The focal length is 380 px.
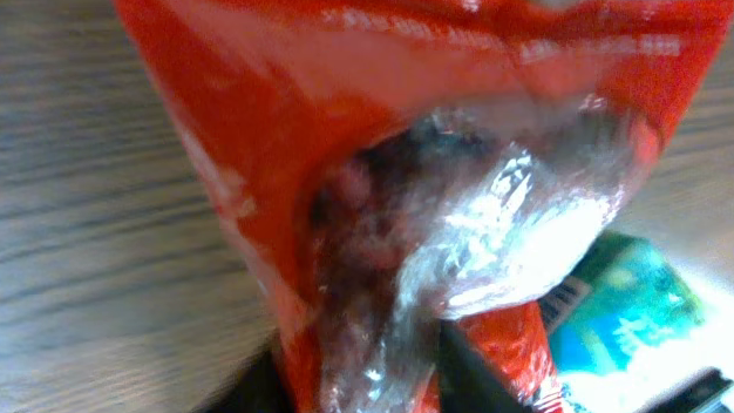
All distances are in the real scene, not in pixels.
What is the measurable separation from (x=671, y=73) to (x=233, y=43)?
139 mm

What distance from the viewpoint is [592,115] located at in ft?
0.374

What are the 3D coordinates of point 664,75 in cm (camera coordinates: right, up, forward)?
(9.9, 4.3, 12.4)

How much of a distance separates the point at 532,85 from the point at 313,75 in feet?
0.203

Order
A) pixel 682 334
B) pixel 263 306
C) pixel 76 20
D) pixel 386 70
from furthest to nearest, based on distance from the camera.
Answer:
pixel 682 334 → pixel 263 306 → pixel 386 70 → pixel 76 20

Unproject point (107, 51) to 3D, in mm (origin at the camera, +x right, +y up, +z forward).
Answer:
(-43, 26, 63)

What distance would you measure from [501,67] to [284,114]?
0.186ft

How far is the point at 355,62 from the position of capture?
7.6 cm

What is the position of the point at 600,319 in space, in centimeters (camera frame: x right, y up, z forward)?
(8.9, -4.3, 14.2)

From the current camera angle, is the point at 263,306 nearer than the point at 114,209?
No

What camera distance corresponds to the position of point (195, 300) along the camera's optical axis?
92 mm

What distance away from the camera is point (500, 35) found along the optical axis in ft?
0.302

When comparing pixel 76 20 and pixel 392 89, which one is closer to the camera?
pixel 76 20

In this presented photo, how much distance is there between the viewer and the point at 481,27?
0.291ft

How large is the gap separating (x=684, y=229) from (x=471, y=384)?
0.660 feet

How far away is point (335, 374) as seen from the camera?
7.1 cm

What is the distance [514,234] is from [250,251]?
6.1 cm

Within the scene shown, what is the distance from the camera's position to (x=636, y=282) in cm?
14.2

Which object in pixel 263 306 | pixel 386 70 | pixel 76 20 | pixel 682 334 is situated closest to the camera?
pixel 76 20

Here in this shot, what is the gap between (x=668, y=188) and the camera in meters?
0.168

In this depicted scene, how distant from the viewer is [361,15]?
7.4cm

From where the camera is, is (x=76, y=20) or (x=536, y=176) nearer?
(x=76, y=20)

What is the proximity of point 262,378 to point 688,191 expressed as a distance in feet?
0.683
